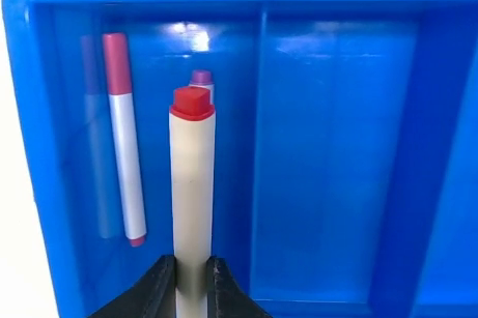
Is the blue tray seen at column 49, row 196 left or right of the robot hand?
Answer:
The answer is left.
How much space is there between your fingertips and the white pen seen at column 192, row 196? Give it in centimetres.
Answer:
The gap is 3.7 centimetres.
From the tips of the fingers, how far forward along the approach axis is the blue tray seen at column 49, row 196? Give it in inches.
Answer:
It's 1.3 inches.
